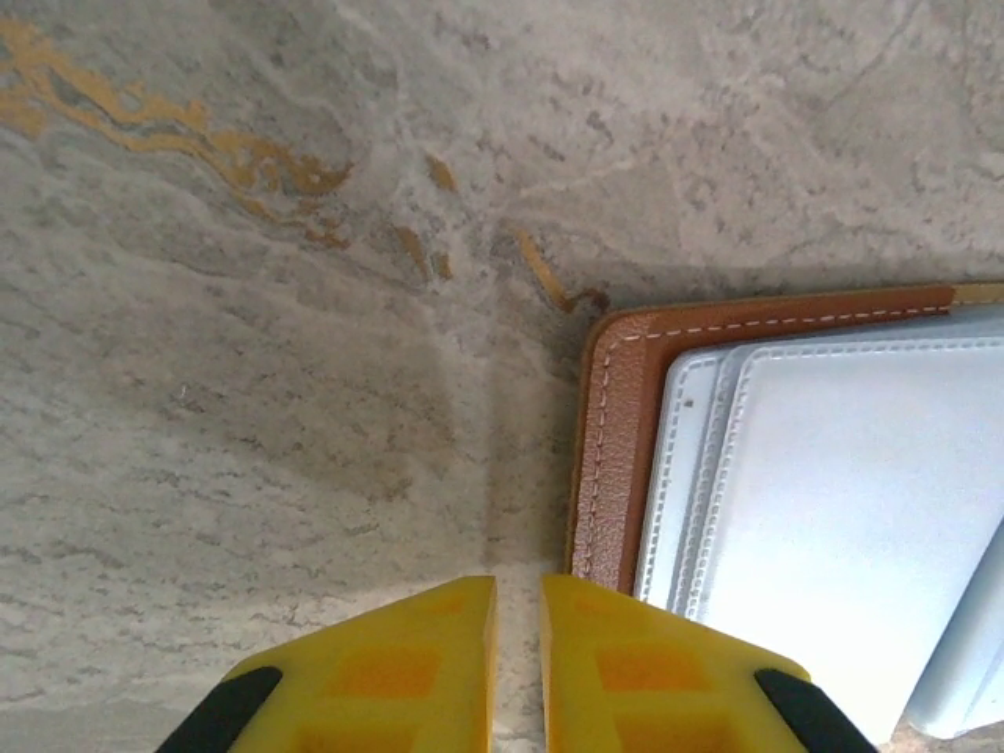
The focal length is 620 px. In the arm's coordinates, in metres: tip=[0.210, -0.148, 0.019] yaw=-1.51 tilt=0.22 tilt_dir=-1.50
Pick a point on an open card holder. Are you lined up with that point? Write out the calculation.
Open card holder: at (604, 455)
Where the gripper would land: (506, 566)
Error right in the image ≈ 0.012 m
Error up in the image ≈ 0.024 m
Image right, in the arm's axes = (cos(yaw), sin(yaw)) = (cos(-1.51), sin(-1.51)) = (0.061, -0.998)
Image up, in the arm's axes = (-sin(yaw), cos(yaw)) = (0.998, 0.061)
Move = error right × image right + error up × image up = 0.012 × (0.061, -0.998) + 0.024 × (0.998, 0.061) = (0.025, -0.011) m
Goal = tip + move = (0.210, -0.148) + (0.025, -0.011) = (0.235, -0.159) m
Length of the move = √(0.025² + (-0.011)²) = 0.027 m
Lined up (within 0.02 m)? 0.027 ≥ 0.02, so no
